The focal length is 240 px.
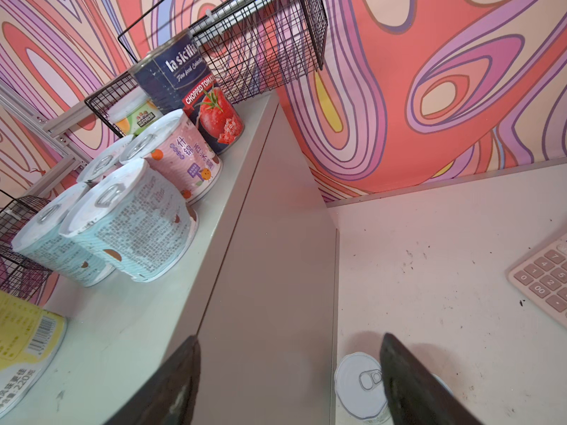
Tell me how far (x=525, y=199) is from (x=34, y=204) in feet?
3.642

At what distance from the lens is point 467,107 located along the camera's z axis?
0.450 metres

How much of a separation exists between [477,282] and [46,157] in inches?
42.28

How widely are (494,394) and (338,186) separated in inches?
18.11

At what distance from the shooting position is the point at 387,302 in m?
0.435

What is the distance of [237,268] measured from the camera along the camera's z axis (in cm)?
21.4

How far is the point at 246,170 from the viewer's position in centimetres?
25.2

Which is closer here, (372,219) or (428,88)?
(428,88)

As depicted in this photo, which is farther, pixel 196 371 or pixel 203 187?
pixel 203 187

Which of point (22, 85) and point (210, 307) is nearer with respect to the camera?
point (210, 307)

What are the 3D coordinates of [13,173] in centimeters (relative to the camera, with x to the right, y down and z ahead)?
(-69.6, -9.5, 62.2)

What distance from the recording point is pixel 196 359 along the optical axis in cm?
8.9

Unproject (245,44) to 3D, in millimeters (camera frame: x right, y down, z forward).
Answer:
(-72, -299, 452)

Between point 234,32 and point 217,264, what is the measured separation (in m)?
0.428

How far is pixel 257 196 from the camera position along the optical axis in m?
0.263

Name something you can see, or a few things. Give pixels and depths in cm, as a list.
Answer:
- loose can (359,383): 33.1 cm

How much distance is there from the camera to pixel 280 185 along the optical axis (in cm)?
32.2

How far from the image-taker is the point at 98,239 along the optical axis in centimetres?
16.2
